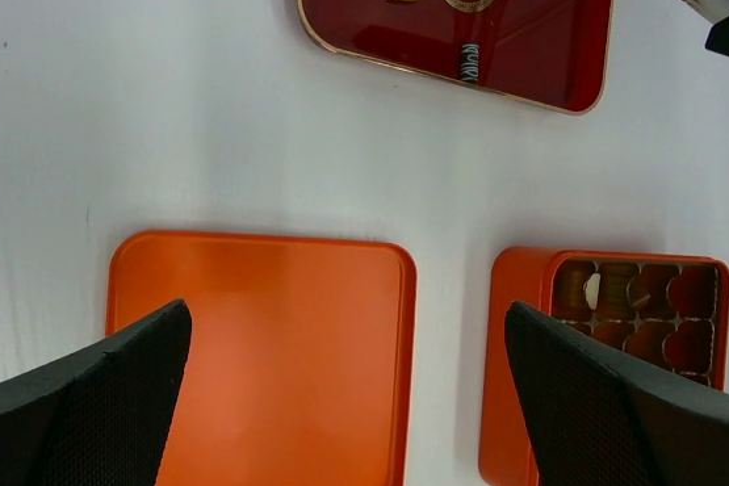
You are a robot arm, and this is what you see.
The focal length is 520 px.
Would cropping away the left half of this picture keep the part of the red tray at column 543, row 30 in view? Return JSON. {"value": "yes"}
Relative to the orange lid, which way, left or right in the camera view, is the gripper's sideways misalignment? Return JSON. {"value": "right"}
